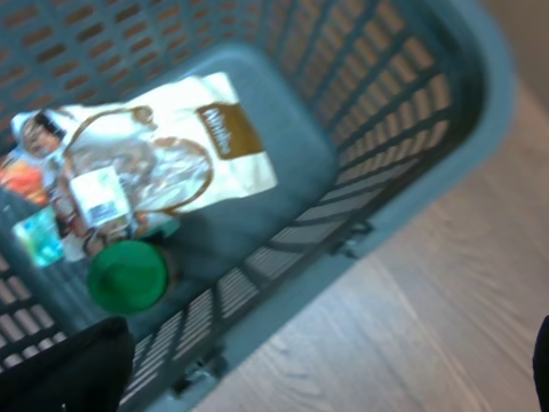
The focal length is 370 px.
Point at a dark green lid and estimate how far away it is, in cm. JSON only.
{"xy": [127, 275], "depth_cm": 32.8}
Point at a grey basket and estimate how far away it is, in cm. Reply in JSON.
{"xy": [372, 79], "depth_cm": 33.6}
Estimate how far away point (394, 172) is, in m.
0.29
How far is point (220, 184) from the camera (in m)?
0.41
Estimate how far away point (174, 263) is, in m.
0.41
